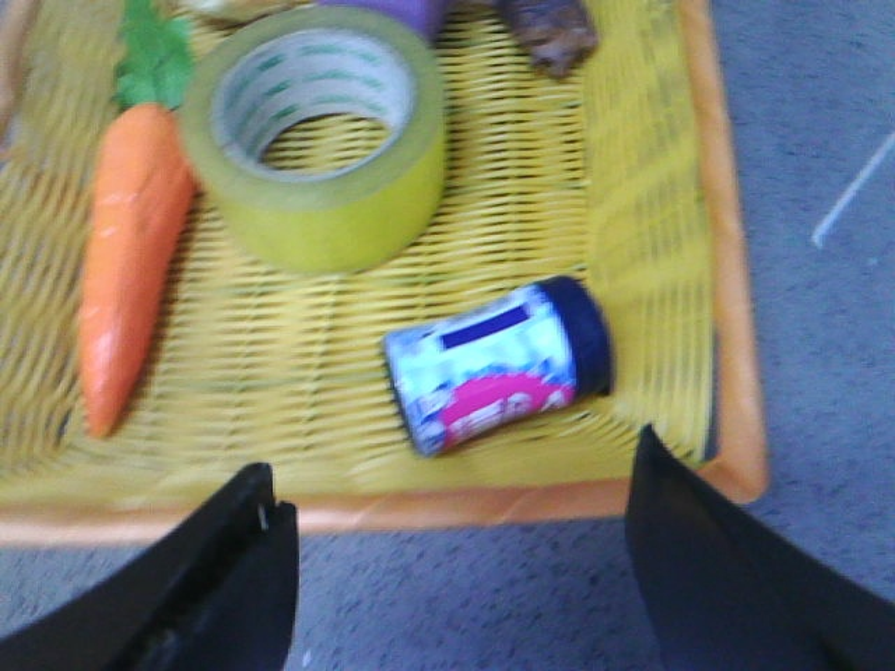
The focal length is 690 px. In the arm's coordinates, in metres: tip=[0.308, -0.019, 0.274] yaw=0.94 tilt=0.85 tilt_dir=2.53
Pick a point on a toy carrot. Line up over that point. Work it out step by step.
Toy carrot: pixel (144, 188)
Going straight down, the gripper lands at: (471, 608)
Offset right in the image ≈ -0.131 m
Offset up in the image ≈ 0.162 m
Image right, in the arm's axes = (cos(yaw), sin(yaw)) = (cos(0.94), sin(0.94)) = (0.590, 0.808)
Image up, in the arm's axes = (-sin(yaw), cos(yaw)) = (-0.808, 0.590)
Move = offset right × image right + offset up × image up = -0.131 × (0.590, 0.808) + 0.162 × (-0.808, 0.590) = (-0.208, -0.010) m
New position = tip + move = (0.308, -0.019) + (-0.208, -0.010) = (0.100, -0.029) m
Distance to move = √((-0.208)² + (-0.010)²) = 0.208 m
Lined up already (within 0.02 m)? 0.208 ≥ 0.02, so no
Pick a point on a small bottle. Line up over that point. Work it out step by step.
Small bottle: pixel (473, 371)
Going straight down, the gripper lands at: (471, 608)
Offset right in the image ≈ 0.004 m
Offset up in the image ≈ 0.070 m
Image right, in the arm's axes = (cos(yaw), sin(yaw)) = (cos(0.94), sin(0.94)) = (0.590, 0.808)
Image up, in the arm's axes = (-sin(yaw), cos(yaw)) = (-0.808, 0.590)
Move = offset right × image right + offset up × image up = 0.004 × (0.590, 0.808) + 0.070 × (-0.808, 0.590) = (-0.054, 0.045) m
New position = tip + move = (0.308, -0.019) + (-0.054, 0.045) = (0.254, 0.026) m
Distance to move = √((-0.054)² + 0.045²) = 0.070 m
Lined up already (within 0.02 m)? 0.070 ≥ 0.02, so no
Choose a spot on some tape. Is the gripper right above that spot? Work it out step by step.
Tape: pixel (312, 62)
Going straight down, the gripper lands at: (471, 608)
Offset right in the image ≈ -0.064 m
Offset up in the image ≈ 0.229 m
Image right, in the arm's axes = (cos(yaw), sin(yaw)) = (cos(0.94), sin(0.94)) = (0.590, 0.808)
Image up, in the arm's axes = (-sin(yaw), cos(yaw)) = (-0.808, 0.590)
Move = offset right × image right + offset up × image up = -0.064 × (0.590, 0.808) + 0.229 × (-0.808, 0.590) = (-0.223, 0.083) m
New position = tip + move = (0.308, -0.019) + (-0.223, 0.083) = (0.085, 0.064) m
Distance to move = √((-0.223)² + 0.083²) = 0.238 m
Lined up (within 0.02 m)? 0.238 ≥ 0.02, so no
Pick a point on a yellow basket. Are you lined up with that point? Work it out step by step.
Yellow basket: pixel (595, 178)
Going straight down, the gripper lands at: (471, 608)
Offset right in the image ≈ 0.065 m
Offset up in the image ≈ 0.184 m
Image right, in the arm's axes = (cos(yaw), sin(yaw)) = (cos(0.94), sin(0.94)) = (0.590, 0.808)
Image up, in the arm's axes = (-sin(yaw), cos(yaw)) = (-0.808, 0.590)
Move = offset right × image right + offset up × image up = 0.065 × (0.590, 0.808) + 0.184 × (-0.808, 0.590) = (-0.110, 0.161) m
New position = tip + move = (0.308, -0.019) + (-0.110, 0.161) = (0.198, 0.142) m
Distance to move = √((-0.110)² + 0.161²) = 0.195 m
Lined up (within 0.02 m)? 0.195 ≥ 0.02, so no
